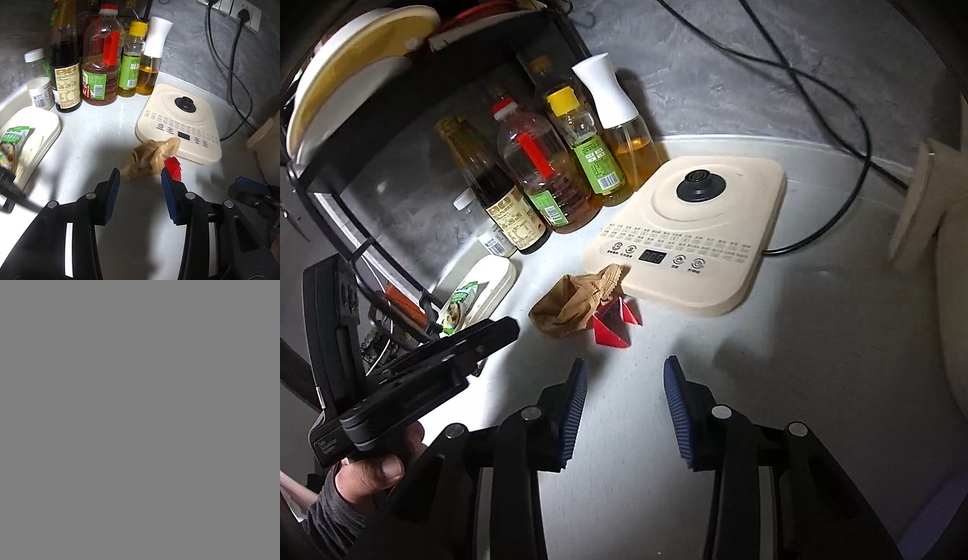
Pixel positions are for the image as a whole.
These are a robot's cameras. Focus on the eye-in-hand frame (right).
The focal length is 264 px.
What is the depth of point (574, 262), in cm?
32.9
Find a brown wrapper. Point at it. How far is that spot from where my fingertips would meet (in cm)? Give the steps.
Where the fingertips would meet: pixel (625, 367), depth ≈ 12.9 cm
Brown wrapper: pixel (577, 306), depth ≈ 23.4 cm
Ahead = object depth - fingertip depth = 23.4 - 12.9 = 10.5 cm
Right of the fingertips ≈ -4.3 cm
Down from the fingertips ≈ -2.7 cm
Distance = √(ahead² + right² + down²) = √(10.5² + (-4.3)² + (-2.7)²) = 11.7 cm
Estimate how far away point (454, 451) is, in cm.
5.4
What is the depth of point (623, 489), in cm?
14.6
